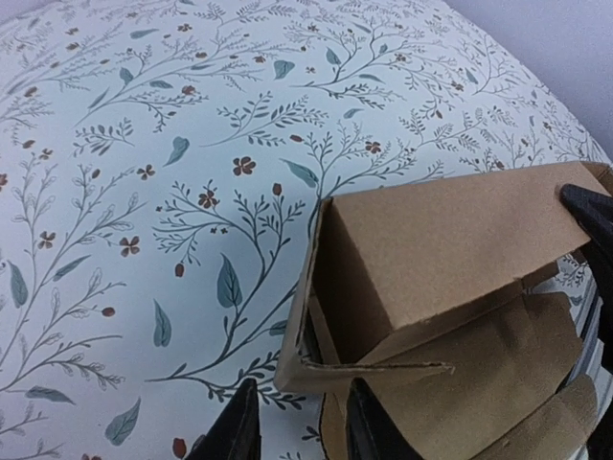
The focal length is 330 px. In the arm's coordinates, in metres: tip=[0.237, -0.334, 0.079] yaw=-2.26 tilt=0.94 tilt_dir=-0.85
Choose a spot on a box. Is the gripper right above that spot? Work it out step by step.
Box: pixel (407, 263)
Spot straight below the gripper: (275, 390)
Gap right in the image ≈ 0.026 m
Gap up in the image ≈ 0.037 m
Image right, in the arm's axes = (cos(yaw), sin(yaw)) = (cos(-2.26), sin(-2.26)) = (-0.636, -0.772)
Image up, in the arm's axes = (-sin(yaw), cos(yaw)) = (0.772, -0.636)
Move = gap right × image right + gap up × image up = 0.026 × (-0.636, -0.772) + 0.037 × (0.772, -0.636) = (0.012, -0.044) m
Target = tip + move = (0.237, -0.334) + (0.012, -0.044) = (0.249, -0.378) m
Length of the move = √(0.012² + (-0.044)²) = 0.046 m
Lined up (within 0.02 m)? 0.046 ≥ 0.02, so no
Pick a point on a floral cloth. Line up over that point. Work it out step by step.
Floral cloth: pixel (177, 136)
Spot straight below the gripper: (275, 390)
Gap right in the image ≈ -0.079 m
Gap up in the image ≈ 0.165 m
Image right, in the arm's axes = (cos(yaw), sin(yaw)) = (cos(-2.26), sin(-2.26)) = (-0.636, -0.772)
Image up, in the arm's axes = (-sin(yaw), cos(yaw)) = (0.772, -0.636)
Move = gap right × image right + gap up × image up = -0.079 × (-0.636, -0.772) + 0.165 × (0.772, -0.636) = (0.178, -0.044) m
Target = tip + move = (0.237, -0.334) + (0.178, -0.044) = (0.415, -0.378) m
Length of the move = √(0.178² + (-0.044)²) = 0.183 m
Lined up before the move (within 0.02 m)? 0.183 ≥ 0.02, so no
